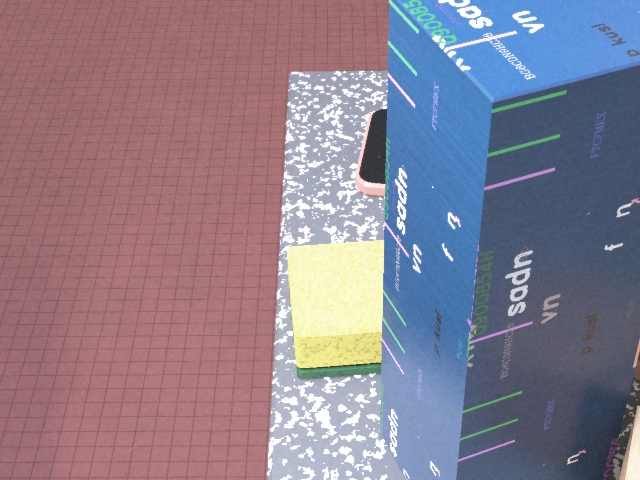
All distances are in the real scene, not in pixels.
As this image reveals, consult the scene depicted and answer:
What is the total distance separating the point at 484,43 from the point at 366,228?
27.1 cm

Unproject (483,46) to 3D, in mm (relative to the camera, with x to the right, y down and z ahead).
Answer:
(46, -55, 319)

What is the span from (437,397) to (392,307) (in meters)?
0.040

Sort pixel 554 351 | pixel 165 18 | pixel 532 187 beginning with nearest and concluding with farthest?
pixel 532 187 < pixel 554 351 < pixel 165 18

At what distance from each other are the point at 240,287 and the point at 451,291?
1.144m

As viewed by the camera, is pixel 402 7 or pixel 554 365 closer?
pixel 402 7

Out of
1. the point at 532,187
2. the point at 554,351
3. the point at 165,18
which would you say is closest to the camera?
the point at 532,187

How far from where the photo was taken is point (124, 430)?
1315 millimetres

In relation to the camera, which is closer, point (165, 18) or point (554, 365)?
point (554, 365)

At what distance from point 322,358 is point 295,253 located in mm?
56

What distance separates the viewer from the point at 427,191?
1.177 ft

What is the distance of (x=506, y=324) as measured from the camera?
361mm

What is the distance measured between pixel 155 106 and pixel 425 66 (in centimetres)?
152.7

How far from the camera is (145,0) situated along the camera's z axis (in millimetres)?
2086

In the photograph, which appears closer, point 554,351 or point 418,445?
point 554,351

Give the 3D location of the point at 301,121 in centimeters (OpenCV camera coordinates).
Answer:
(-1.1, -7.0, 66.0)

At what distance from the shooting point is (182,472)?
1267mm

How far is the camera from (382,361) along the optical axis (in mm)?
452

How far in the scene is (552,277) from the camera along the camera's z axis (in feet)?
1.165

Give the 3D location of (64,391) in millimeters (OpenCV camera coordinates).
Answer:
(-310, 184, 1363)

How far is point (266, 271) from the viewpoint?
1518 mm

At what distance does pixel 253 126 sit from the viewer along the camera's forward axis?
1.774 metres

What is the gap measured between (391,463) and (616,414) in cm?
9.9
